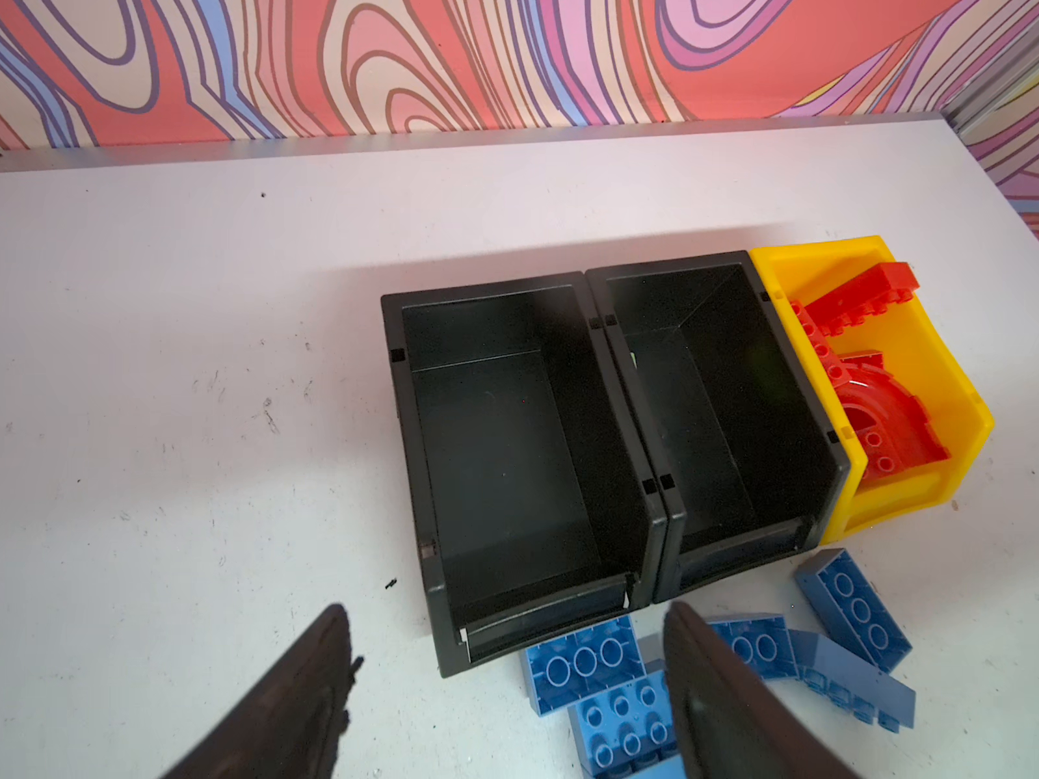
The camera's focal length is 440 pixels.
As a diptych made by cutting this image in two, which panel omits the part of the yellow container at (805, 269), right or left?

Left.

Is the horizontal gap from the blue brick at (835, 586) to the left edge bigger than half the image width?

Yes.

